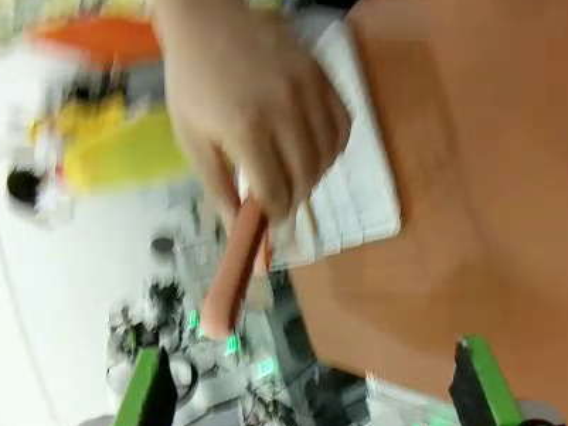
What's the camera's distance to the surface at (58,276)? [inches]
From where the picture was taken, the surface at (58,276) is about 178.8 inches away.
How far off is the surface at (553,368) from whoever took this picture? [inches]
The range from the camera to the surface at (553,368) is 19.2 inches.
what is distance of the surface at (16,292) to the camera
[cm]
Relative to the camera, the surface at (16,292) sits at a depth of 430.3 centimetres.
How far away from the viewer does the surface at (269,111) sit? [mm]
The surface at (269,111) has a depth from the camera of 330 millimetres.
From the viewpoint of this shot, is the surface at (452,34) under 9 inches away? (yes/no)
no
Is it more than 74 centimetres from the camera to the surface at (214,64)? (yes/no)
no
